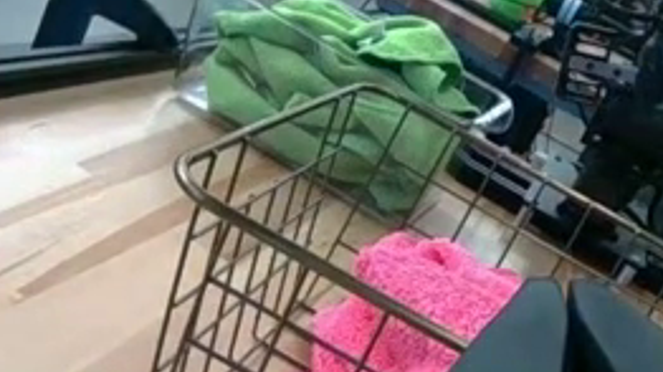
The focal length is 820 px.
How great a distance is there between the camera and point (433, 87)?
0.597 meters

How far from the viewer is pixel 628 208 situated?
0.723 metres

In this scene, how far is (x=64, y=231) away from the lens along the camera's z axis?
448mm

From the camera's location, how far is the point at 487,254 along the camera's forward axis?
638 mm

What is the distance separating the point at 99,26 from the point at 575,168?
0.431m

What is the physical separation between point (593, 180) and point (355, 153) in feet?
0.808

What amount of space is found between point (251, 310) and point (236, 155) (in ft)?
0.615

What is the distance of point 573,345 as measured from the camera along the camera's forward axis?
8.5 cm

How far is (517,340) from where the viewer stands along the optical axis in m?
0.082

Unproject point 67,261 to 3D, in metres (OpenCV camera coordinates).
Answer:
(-0.123, 0.036, 0.425)

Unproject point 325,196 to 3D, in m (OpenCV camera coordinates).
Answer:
(-0.002, 0.007, 0.604)

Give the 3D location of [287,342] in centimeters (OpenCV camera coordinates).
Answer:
(-2.0, 8.0, 43.4)

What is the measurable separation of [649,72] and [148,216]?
0.343 meters

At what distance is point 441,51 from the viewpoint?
622 millimetres

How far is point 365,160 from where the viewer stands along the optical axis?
0.606 m

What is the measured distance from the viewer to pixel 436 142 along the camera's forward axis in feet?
1.912
